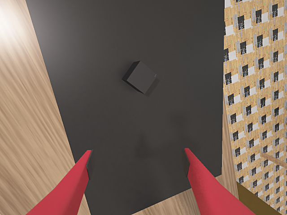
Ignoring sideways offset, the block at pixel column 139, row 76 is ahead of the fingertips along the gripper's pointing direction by 19.0 cm.
